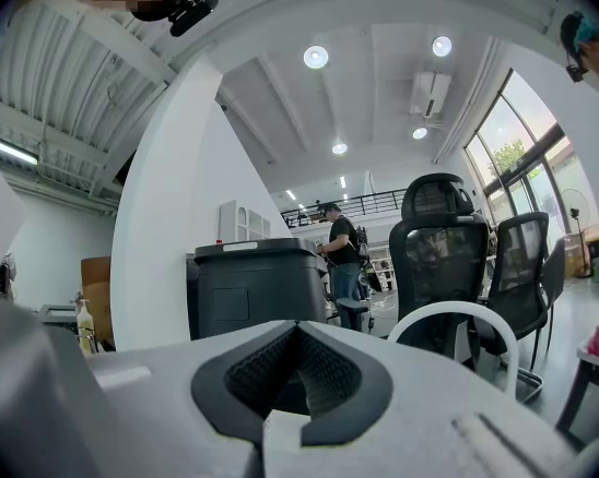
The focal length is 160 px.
distance camera to the point at (196, 329) ... 2 feet
the office chair seen at (438, 254)–the bin seen at (255, 287) distance ... 2 feet
the bin seen at (255, 287) range from camera ... 2 feet
the point at (328, 155) depth estimate ... 17 feet
3D dist the point at (241, 112) to the point at (353, 191) ... 15 feet
nearest pick (the office chair seen at (438, 254), the point at (303, 207)) ... the office chair seen at (438, 254)
the point at (241, 112) camera depth ... 13 feet
